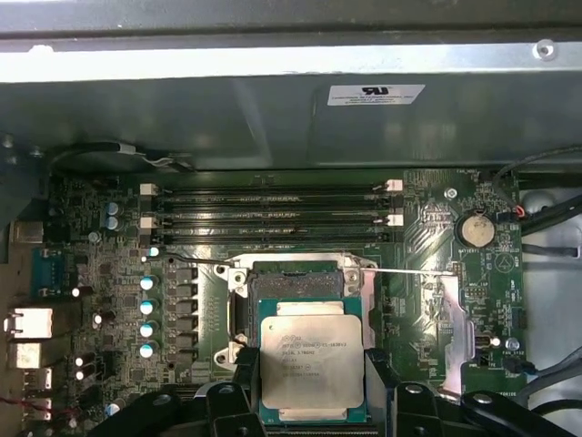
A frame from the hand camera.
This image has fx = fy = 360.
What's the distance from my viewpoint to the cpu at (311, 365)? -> approx. 15.2 centimeters
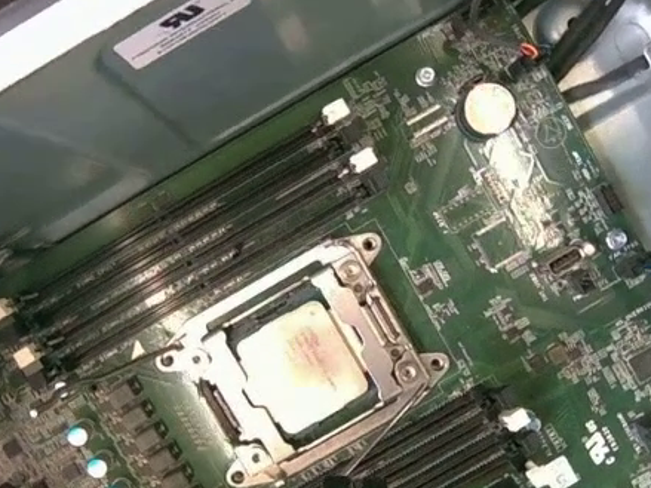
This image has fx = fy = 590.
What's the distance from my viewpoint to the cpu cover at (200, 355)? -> approx. 23.0 centimeters
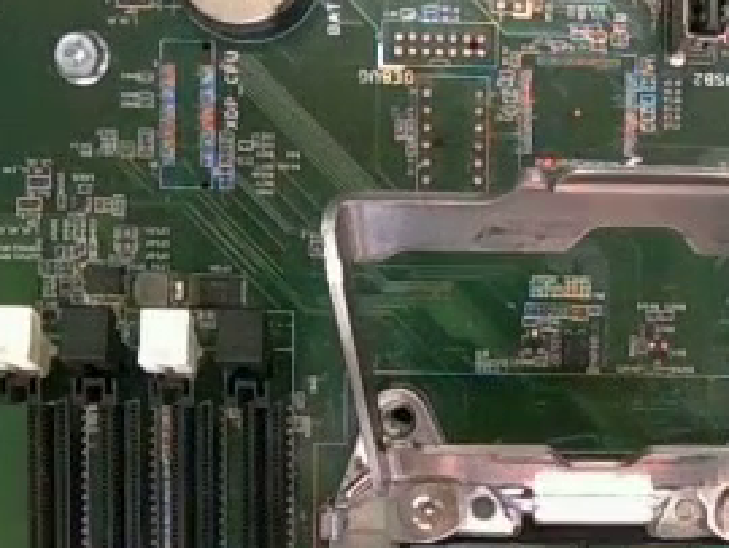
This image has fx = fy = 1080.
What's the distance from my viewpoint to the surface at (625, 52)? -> approx. 15.6 centimeters
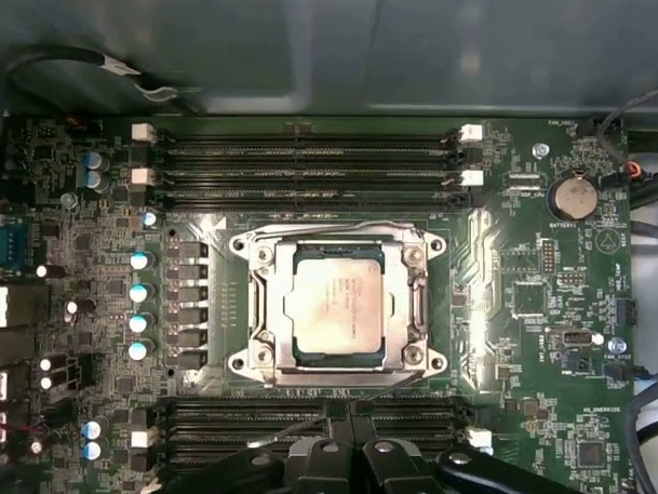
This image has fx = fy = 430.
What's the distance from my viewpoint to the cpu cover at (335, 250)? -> approx. 20.4 centimeters
